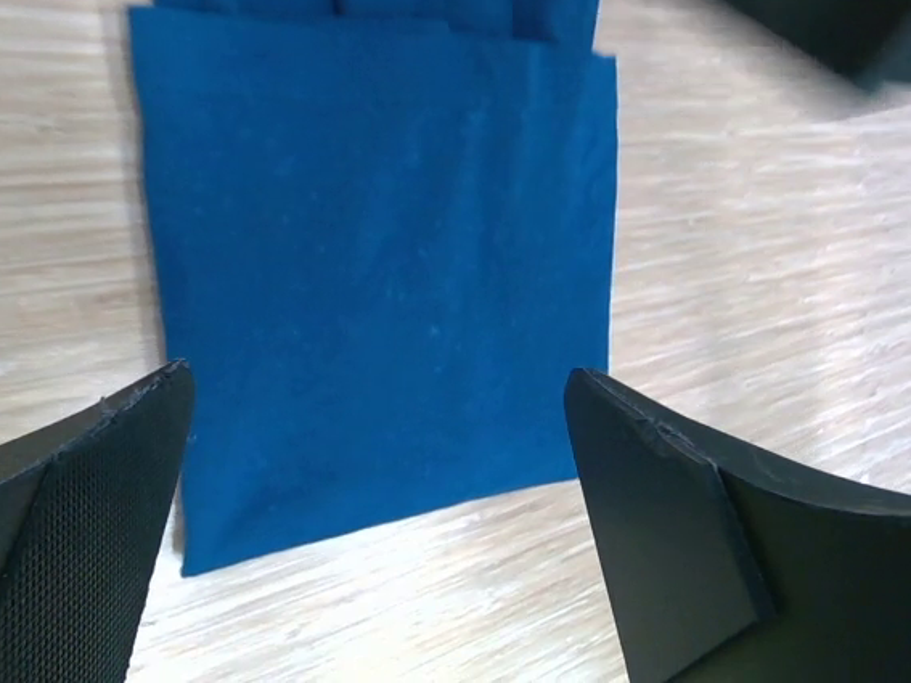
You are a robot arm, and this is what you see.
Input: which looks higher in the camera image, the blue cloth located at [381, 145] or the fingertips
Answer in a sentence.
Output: The blue cloth located at [381, 145] is higher in the camera image.
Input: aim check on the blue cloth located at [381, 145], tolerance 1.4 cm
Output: No.
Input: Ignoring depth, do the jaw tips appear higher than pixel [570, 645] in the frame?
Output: Yes.
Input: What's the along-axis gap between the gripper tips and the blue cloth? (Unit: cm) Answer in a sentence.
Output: The gripper's remaining advance to be level with the blue cloth is 12.7 cm.
